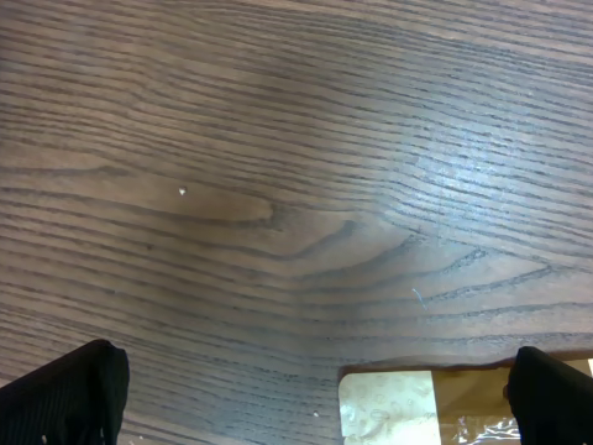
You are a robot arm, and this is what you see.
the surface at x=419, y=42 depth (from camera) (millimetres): 178
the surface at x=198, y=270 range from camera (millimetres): 199
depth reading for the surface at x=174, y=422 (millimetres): 207
